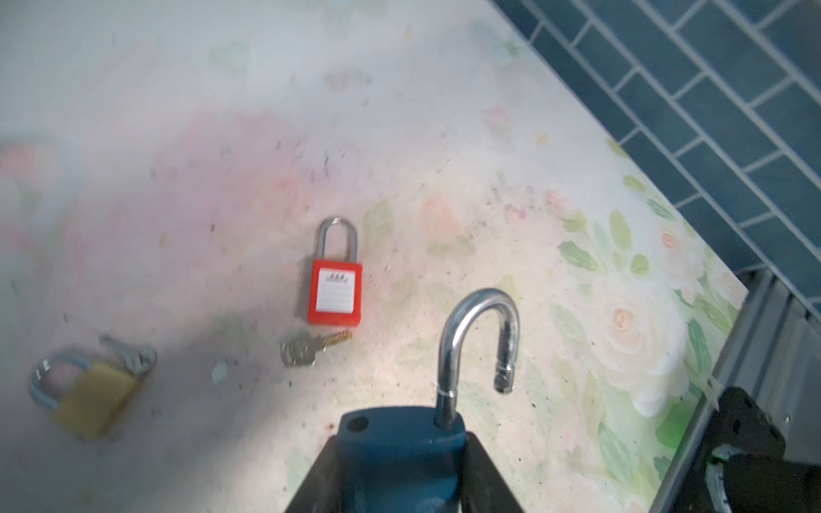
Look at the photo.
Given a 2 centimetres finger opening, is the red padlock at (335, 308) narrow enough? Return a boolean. false
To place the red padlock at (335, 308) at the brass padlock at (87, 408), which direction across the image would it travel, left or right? left
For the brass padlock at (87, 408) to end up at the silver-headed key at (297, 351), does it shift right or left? right
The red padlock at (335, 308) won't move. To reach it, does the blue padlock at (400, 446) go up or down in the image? up
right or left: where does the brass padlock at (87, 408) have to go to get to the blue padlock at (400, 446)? right
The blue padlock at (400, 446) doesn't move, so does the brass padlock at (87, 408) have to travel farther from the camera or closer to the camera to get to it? closer
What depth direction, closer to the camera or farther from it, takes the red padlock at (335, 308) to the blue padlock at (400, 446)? closer
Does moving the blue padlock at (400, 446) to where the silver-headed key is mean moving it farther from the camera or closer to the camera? farther
